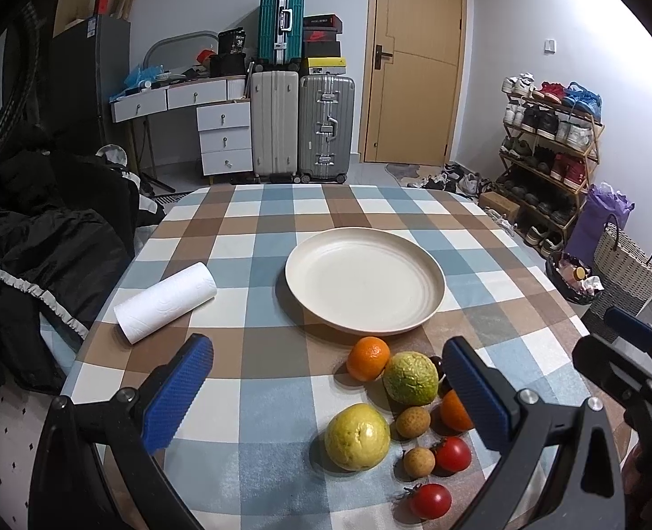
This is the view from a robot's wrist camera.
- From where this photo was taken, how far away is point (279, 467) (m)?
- 0.170 m
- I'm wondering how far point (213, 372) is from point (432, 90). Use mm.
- 2608 mm
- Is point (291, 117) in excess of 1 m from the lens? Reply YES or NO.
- YES
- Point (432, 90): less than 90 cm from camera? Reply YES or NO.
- NO
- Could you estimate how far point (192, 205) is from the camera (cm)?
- 51.7 cm
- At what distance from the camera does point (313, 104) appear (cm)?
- 148.7 cm
